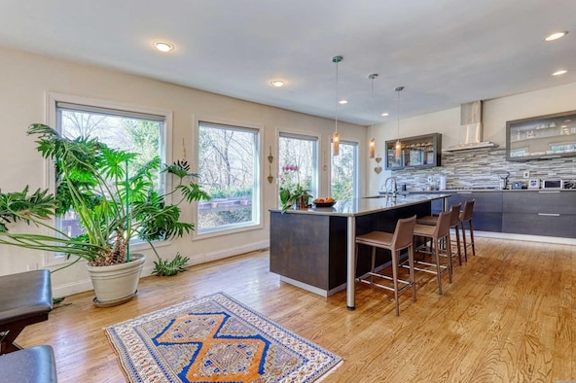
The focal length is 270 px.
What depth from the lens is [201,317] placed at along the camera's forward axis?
241 cm

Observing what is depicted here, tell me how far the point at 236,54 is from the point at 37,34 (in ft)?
5.95

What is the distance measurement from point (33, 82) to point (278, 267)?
3304mm

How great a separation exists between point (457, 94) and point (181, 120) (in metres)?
4.62

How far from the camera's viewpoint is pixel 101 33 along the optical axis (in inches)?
100

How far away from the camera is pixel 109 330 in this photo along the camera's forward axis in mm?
2246

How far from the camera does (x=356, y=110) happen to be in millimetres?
5568

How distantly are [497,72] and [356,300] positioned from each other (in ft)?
12.0

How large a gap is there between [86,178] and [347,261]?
280 cm

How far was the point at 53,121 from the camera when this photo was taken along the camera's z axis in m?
2.96

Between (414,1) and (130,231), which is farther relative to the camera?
(130,231)

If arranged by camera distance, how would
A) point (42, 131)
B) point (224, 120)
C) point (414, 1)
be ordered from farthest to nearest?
1. point (224, 120)
2. point (42, 131)
3. point (414, 1)

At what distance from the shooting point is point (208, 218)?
431 centimetres

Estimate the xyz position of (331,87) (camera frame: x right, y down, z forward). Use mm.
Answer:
(659, -1585, 4135)

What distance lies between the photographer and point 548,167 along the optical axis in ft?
15.6

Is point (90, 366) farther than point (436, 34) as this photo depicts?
No

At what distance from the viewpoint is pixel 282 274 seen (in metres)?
3.20

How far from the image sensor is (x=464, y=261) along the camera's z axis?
3855 millimetres

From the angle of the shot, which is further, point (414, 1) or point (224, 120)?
point (224, 120)

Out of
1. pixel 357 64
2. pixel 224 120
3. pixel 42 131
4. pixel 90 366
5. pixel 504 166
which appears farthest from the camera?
pixel 504 166

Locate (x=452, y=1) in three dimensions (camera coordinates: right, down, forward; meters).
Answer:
(1.31, -1.51, 2.16)

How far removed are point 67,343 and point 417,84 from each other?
5031 millimetres

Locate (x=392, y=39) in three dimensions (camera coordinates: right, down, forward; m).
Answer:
(1.06, -1.54, 2.75)
